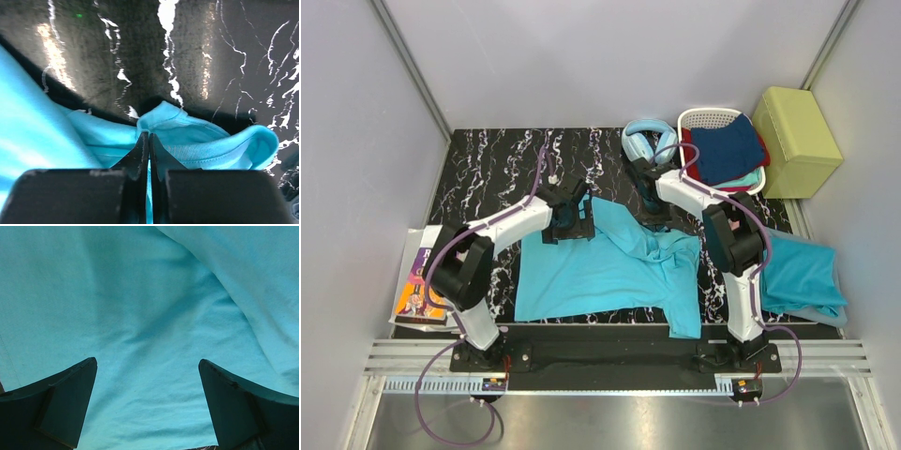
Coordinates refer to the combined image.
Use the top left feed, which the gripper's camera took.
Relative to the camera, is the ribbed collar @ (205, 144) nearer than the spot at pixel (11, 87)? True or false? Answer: false
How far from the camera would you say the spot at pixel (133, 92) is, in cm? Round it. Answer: 14cm
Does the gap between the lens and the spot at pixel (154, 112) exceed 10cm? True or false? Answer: true
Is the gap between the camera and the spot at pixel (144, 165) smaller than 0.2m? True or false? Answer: true
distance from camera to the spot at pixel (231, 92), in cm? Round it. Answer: 16cm
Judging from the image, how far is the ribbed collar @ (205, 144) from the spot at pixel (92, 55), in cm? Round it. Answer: 11cm
